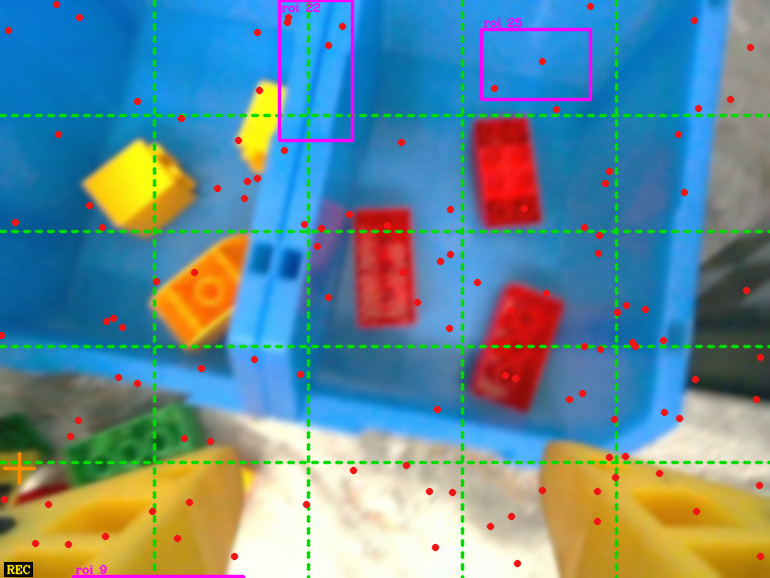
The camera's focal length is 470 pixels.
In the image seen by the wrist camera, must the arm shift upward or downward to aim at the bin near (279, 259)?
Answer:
up
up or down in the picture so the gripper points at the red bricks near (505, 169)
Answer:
up
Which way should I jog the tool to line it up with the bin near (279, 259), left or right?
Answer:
left
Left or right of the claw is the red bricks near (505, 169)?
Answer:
right
